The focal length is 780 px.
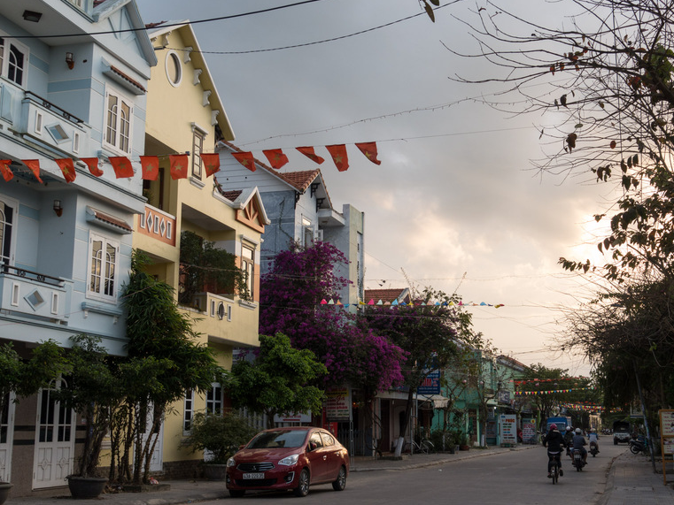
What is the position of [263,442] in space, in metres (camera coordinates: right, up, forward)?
(-1.74, -4.52, 18.53)

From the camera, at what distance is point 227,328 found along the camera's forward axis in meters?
24.0

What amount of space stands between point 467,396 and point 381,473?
1496 inches

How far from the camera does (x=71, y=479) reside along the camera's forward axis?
1593cm

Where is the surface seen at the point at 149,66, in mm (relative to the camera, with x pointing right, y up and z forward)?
(-4861, 4815, 20365)

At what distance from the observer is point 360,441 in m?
40.1

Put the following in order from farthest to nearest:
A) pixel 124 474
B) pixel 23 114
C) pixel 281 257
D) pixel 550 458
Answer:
pixel 281 257, pixel 550 458, pixel 124 474, pixel 23 114

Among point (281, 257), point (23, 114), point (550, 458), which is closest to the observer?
point (23, 114)

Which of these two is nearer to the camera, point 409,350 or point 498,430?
point 409,350

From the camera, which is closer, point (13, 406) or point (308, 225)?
point (13, 406)

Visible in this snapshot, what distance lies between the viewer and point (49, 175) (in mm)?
16514

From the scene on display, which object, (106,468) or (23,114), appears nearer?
(23,114)

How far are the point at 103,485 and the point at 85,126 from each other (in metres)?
7.76

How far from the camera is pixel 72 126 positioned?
55.6 feet

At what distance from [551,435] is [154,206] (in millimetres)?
13942

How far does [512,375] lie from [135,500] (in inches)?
2477

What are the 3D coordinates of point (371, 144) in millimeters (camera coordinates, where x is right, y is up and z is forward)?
(619, 1933, 13993)

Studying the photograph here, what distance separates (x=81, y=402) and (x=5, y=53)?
298 inches

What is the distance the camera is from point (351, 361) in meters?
31.2

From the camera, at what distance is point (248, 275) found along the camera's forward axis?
2596 centimetres

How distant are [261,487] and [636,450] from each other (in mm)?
36651

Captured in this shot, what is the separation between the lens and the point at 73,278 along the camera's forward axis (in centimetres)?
1716

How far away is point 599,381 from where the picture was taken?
32578mm
